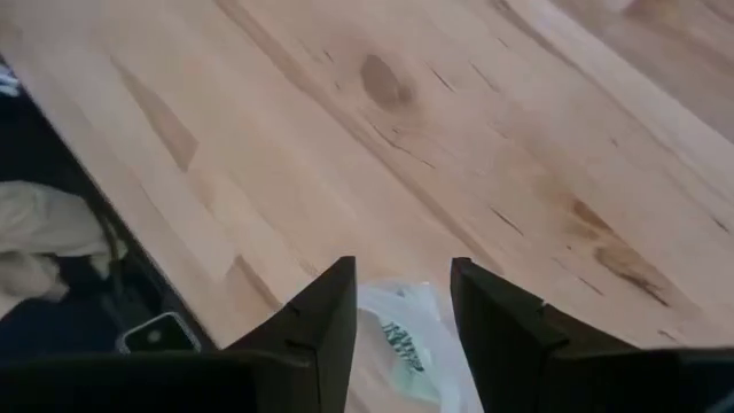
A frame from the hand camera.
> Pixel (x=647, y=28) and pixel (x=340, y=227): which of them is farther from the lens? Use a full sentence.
Comparing pixel (x=340, y=227) and pixel (x=647, y=28), the more distant object is pixel (x=340, y=227).
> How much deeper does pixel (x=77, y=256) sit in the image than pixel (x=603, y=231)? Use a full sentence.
The camera's distance to pixel (x=77, y=256) is greater than its distance to pixel (x=603, y=231) by 43.4 cm.
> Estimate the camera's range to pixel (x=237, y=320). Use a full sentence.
Looking through the camera, pixel (x=237, y=320) is about 29.2 cm away.
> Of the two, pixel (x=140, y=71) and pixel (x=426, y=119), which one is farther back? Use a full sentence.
Out of pixel (x=140, y=71) and pixel (x=426, y=119), the one further from the camera is pixel (x=140, y=71).
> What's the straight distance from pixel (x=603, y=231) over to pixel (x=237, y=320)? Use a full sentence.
Measured in 3D, the distance from pixel (x=603, y=231) to pixel (x=237, y=320) is 25.9 cm.
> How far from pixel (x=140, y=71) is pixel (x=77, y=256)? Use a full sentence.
The segment joining pixel (x=77, y=256) and pixel (x=140, y=71) has a length of 44.6 cm.
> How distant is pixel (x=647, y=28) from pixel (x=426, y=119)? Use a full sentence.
The distance from pixel (x=426, y=119) to pixel (x=647, y=28) is 8.7 cm.
